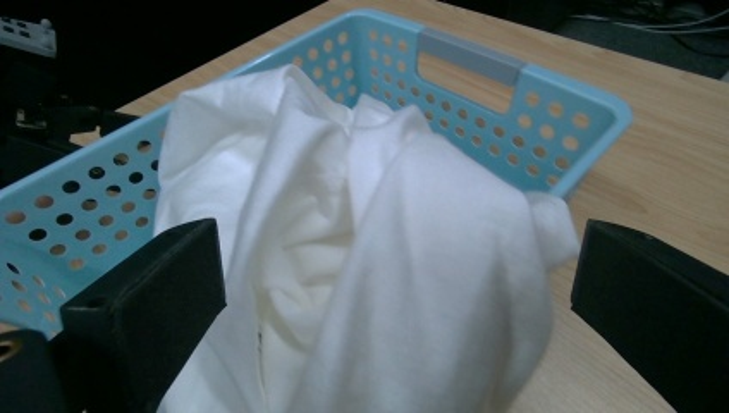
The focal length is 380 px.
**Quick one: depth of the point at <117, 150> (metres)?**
About 0.222 metres.

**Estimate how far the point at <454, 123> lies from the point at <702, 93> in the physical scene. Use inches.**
Looks like 8.7 inches.

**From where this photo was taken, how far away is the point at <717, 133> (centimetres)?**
I'd estimate 28.0 centimetres.

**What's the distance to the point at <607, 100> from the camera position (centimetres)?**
About 19.0 centimetres from the camera.

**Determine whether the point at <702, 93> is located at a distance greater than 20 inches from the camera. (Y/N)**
N

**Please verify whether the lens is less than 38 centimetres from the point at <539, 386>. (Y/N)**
Y

